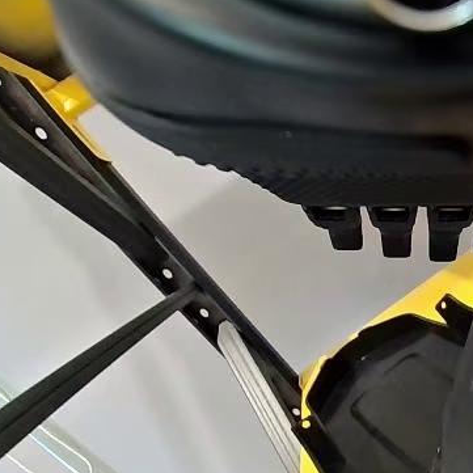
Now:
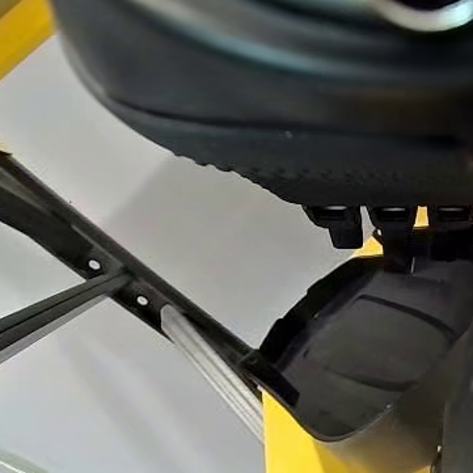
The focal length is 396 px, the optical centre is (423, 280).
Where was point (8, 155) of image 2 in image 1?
[108, 163]
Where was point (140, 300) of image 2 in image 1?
[202, 312]
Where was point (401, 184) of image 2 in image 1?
on the gripper
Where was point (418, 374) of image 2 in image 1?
out of view
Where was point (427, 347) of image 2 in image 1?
out of view
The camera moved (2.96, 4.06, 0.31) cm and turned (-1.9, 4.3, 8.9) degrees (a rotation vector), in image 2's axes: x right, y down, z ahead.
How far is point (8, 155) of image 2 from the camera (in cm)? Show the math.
Match in image 1: (108, 163)
Lens distortion: too large to triangulate
Depth by eye ~ 36.5 cm
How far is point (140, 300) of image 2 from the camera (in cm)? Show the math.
Match in image 1: (202, 312)
Lens distortion: small
Without the rotation = (202, 312) rotated by (1.9, -4.3, -8.9) degrees = (169, 338)
Disparity in y = 338 - 300 = 38 px
Pixels from centre = 338 - 280 = 58 px
Depth = (focal length * move down - pixels from centre * move ahead) / disparity = (396 * 4.06 - 58 * 0.31) / 38 = (1607.76 - 17.98) / 38 = 1589.78 / 38 = 41.8 cm
